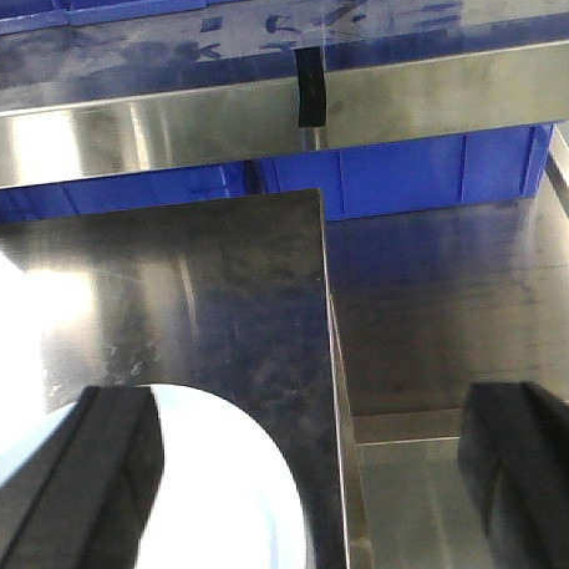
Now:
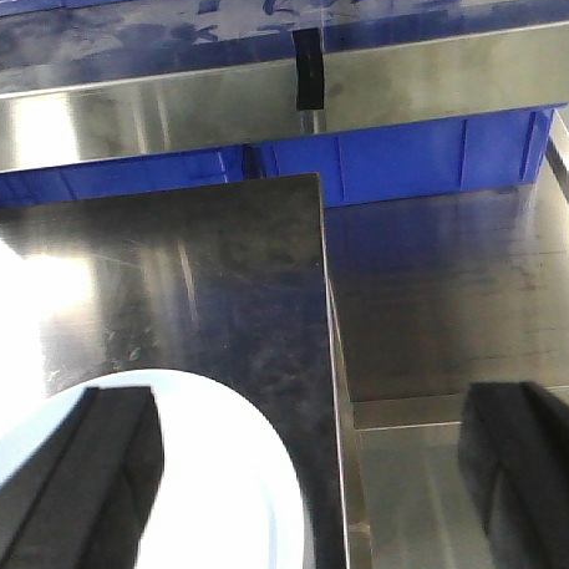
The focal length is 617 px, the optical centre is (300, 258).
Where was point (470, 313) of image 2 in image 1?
[470, 327]
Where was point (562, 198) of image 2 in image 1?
[561, 212]
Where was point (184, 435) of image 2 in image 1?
[186, 450]
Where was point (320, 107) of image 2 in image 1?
[321, 124]
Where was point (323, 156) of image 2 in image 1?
[323, 170]
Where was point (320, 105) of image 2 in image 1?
[321, 122]
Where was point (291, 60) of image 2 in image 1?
[293, 78]
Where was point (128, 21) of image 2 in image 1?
[132, 39]
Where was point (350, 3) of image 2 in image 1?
[351, 21]
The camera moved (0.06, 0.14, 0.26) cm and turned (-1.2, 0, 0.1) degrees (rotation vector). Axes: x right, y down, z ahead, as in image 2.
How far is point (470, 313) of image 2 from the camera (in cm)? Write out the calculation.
Match in image 1: (470, 327)
Lens distortion: small
With the camera's turn undone = (470, 327) rotated by (1.2, 0, -0.1) degrees = (470, 314)
Disparity in y = 314 - 313 = 1 px, too small to triangulate
Depth by eye ~ 89.2 cm
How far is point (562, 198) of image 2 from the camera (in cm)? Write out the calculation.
Match in image 1: (561, 212)
Lens distortion: small
With the camera's turn undone = (561, 212) rotated by (1.2, 0, -0.1) degrees = (561, 199)
Disparity in x = 561 - 562 = -1 px, too small to triangulate
Depth by eye ~ 102.5 cm
